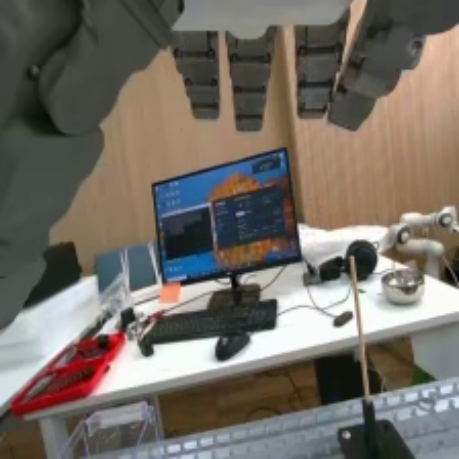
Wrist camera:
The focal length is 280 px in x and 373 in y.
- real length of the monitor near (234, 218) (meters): 0.52
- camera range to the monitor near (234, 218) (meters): 1.05
